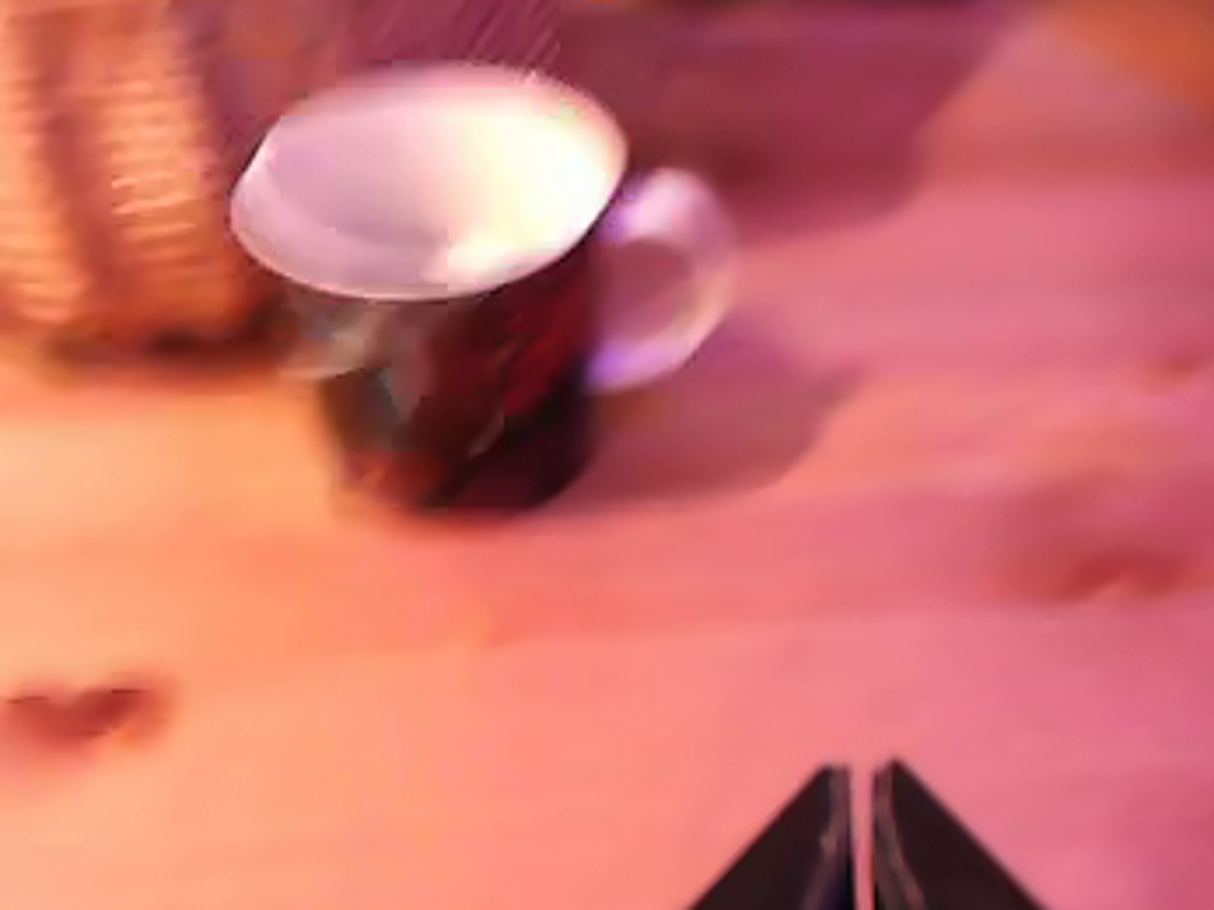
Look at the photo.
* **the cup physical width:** 9.8 centimeters
